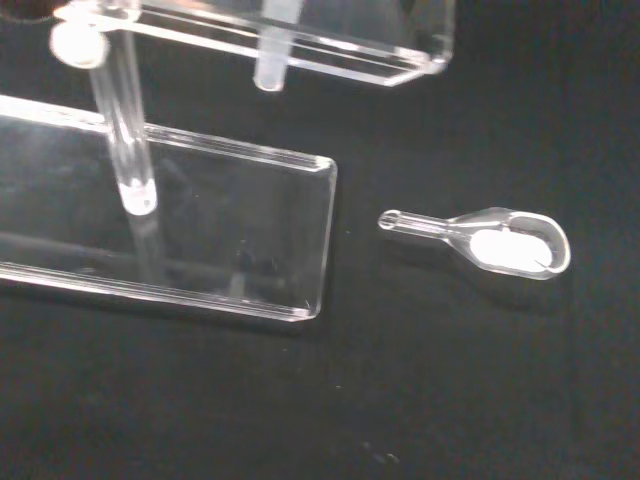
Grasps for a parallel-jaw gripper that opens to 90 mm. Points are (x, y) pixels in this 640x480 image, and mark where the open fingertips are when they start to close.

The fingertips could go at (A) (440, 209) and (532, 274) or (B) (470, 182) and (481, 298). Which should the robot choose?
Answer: B

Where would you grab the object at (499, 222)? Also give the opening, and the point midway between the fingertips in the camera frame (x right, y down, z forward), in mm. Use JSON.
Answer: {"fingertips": [[475, 274], [476, 200]], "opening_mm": 47, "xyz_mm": [86, -3, 343]}

